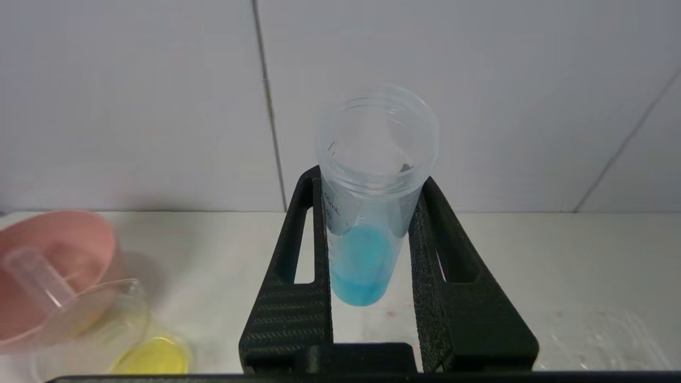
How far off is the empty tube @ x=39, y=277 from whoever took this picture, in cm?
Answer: 38.1 centimetres
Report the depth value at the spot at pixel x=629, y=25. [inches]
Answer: 11.6 inches
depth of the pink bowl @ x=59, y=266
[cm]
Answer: 39.2 centimetres
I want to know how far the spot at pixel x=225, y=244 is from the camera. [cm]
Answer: 44.5 centimetres
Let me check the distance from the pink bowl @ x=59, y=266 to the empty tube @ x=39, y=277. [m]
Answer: 0.019 metres
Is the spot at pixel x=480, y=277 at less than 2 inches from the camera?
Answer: No
